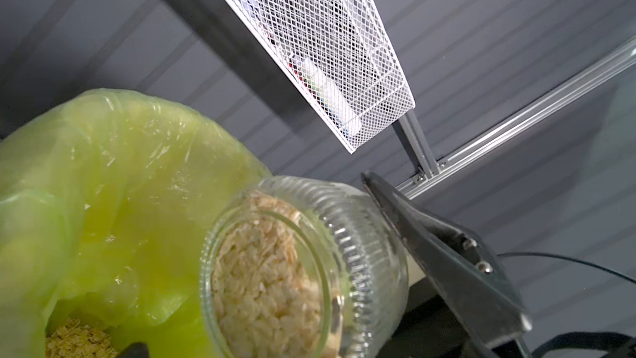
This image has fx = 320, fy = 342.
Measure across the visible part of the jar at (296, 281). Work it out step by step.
Real size ≈ 7.2 cm
Edges: (215, 222), (382, 344)
Apparent size = √((382 - 215)² + (344 - 222)²) = 207 px
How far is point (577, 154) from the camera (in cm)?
65.6
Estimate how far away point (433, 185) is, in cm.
78.4
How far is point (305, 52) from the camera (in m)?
0.402
